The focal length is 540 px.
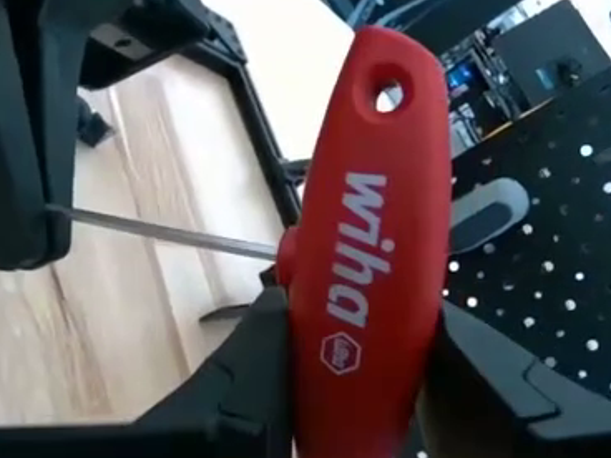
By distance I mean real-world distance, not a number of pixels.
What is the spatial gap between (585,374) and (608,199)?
10.1 cm

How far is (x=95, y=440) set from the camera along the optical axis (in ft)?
0.12

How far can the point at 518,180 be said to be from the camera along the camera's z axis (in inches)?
12.44

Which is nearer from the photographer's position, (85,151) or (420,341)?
(420,341)

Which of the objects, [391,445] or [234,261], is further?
[234,261]

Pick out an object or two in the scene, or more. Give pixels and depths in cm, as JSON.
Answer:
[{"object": "red handle", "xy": [362, 284], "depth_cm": 8.3}]

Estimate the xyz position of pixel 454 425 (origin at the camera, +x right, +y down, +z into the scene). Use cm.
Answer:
(2.2, 2.9, 8.1)

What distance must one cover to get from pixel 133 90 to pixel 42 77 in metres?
0.34

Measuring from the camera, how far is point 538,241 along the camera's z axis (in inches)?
12.44

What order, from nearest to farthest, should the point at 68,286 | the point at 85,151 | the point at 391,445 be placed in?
1. the point at 391,445
2. the point at 68,286
3. the point at 85,151

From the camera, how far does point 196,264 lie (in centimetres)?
40.2

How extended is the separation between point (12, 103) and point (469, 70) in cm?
294.6

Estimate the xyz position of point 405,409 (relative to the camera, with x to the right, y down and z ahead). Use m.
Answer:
(0.017, 0.030, 0.089)

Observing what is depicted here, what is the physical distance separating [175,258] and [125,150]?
8.8cm

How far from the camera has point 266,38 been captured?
75.7 centimetres

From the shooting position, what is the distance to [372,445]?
90 mm

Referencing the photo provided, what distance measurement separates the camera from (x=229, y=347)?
79mm

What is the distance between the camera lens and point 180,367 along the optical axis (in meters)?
0.34
